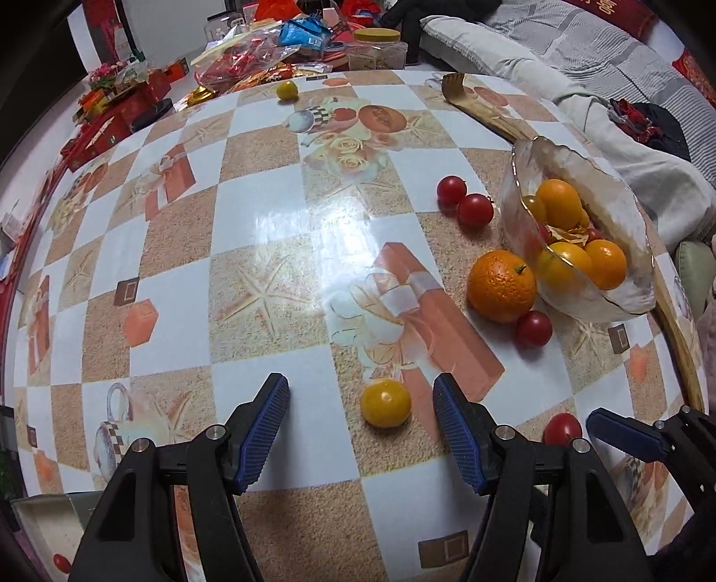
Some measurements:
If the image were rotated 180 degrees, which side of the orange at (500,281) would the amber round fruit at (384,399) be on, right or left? right
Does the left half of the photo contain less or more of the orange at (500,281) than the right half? less
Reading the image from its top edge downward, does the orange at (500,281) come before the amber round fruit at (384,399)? yes
